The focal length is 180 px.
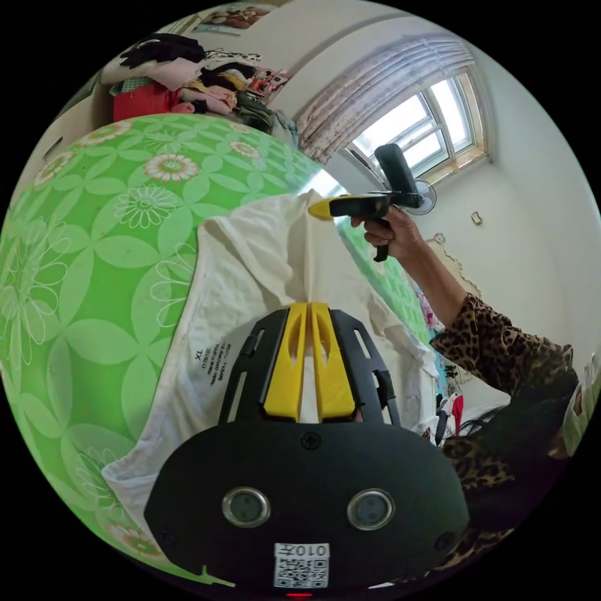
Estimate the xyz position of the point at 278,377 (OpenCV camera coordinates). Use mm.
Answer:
(-11, 31, 74)

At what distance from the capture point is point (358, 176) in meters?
1.427

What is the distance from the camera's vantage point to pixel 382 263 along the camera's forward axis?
1.273ft

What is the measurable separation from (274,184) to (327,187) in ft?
0.647

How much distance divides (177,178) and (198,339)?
0.557 feet

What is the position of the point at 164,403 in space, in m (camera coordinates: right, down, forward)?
(-0.082, 0.057, 0.076)

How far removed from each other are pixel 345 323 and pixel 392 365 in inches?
8.00

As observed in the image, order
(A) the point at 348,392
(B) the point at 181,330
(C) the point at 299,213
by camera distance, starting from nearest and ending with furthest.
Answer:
(A) the point at 348,392 → (B) the point at 181,330 → (C) the point at 299,213

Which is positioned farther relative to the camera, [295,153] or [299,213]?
[295,153]

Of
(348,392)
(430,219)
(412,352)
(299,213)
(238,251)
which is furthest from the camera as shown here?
(430,219)

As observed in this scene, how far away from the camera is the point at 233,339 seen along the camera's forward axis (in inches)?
4.75

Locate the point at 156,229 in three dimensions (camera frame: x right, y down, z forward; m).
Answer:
(-0.117, -0.062, 0.104)

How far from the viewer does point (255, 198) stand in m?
0.188

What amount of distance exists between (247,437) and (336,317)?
7.9 centimetres

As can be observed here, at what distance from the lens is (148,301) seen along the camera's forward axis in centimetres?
9.0

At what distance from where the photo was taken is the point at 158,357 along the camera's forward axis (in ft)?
0.276

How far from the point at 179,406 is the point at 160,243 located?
0.380ft

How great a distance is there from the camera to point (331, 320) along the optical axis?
0.349 feet

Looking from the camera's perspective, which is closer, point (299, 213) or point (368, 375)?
point (368, 375)

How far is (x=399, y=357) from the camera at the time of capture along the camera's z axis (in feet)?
0.878

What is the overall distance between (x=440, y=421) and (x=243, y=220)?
1.148 metres

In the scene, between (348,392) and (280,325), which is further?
(280,325)

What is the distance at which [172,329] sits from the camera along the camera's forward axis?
0.313 feet
